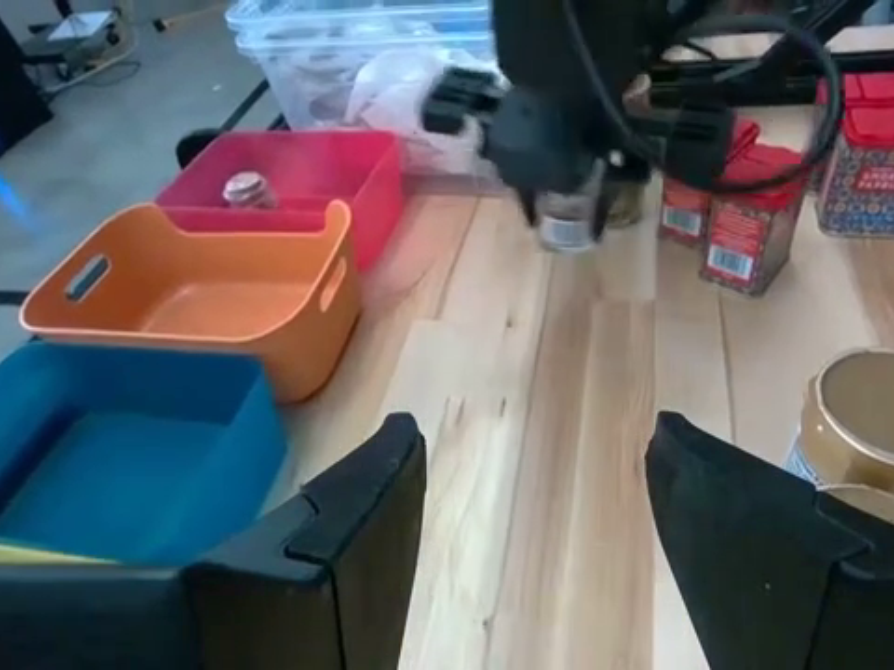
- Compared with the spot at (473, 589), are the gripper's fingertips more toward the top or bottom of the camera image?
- The gripper's fingertips are nearer the top of the camera image than the spot at (473, 589).
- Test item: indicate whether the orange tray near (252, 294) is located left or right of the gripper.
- left
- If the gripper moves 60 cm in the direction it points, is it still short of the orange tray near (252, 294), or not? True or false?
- false
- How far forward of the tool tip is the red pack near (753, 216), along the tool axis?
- 29.3 cm.
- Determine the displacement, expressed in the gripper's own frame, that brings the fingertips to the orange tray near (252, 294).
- In the tool frame, the offset from the fingertips to the orange tray near (252, 294) is 19.8 cm to the left, 7.9 cm down and 38.4 cm forward.
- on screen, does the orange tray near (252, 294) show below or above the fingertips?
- The orange tray near (252, 294) appears above the fingertips in the image.
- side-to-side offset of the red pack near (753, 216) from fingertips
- For the red pack near (753, 216): 16.5 cm to the right.
